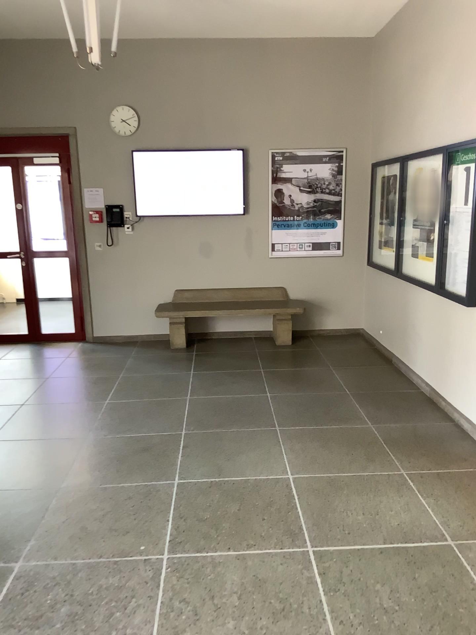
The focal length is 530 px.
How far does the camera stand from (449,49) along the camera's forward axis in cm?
394

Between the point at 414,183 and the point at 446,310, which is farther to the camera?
the point at 414,183

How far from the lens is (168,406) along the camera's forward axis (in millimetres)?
4285

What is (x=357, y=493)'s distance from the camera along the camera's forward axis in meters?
2.98

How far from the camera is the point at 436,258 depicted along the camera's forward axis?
13.9 ft

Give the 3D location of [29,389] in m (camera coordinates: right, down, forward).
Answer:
(-1.85, 0.71, 4.75)

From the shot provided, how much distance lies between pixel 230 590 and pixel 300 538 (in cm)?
48

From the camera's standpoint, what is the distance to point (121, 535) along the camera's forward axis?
2664 millimetres

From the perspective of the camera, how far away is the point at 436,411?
4.10 metres

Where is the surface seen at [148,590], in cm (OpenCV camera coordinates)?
(-38, 120, 229)

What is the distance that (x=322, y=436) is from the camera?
3.69 m

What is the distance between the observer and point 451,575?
234 cm

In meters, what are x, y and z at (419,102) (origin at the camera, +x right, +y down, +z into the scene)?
(1.52, -1.74, 4.43)

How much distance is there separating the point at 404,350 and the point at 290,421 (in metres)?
1.54

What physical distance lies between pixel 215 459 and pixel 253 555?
975 millimetres

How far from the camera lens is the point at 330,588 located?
2.27 m

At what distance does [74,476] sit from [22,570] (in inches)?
32.8

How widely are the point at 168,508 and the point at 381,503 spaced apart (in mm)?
1157

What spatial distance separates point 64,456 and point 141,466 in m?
0.55
